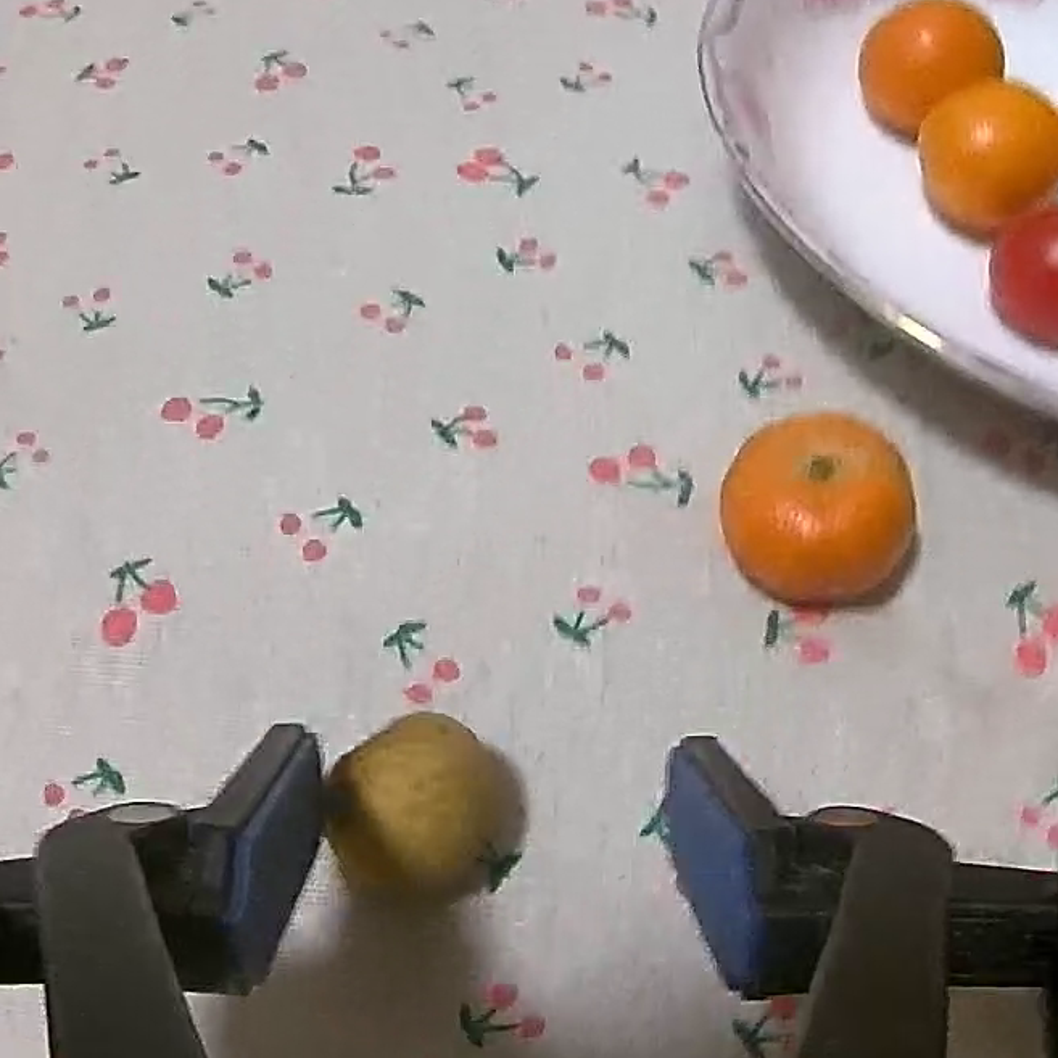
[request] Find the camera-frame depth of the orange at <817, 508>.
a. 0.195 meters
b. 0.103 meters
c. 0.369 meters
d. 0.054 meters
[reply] a
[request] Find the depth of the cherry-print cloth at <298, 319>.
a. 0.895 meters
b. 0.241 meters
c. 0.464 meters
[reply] b
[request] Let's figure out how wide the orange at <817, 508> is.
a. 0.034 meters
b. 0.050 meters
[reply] a
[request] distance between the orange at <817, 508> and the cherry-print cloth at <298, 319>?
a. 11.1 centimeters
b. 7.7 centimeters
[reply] a
